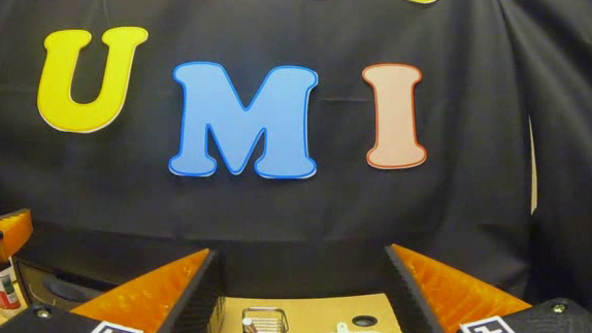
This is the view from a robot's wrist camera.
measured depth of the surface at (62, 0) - 0.664 m
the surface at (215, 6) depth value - 0.738 m
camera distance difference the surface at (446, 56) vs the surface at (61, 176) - 0.117 m
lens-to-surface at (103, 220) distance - 0.718 m
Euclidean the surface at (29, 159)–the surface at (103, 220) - 0.292 m
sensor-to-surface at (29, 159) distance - 0.682 m
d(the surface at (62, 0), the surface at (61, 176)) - 0.577 m
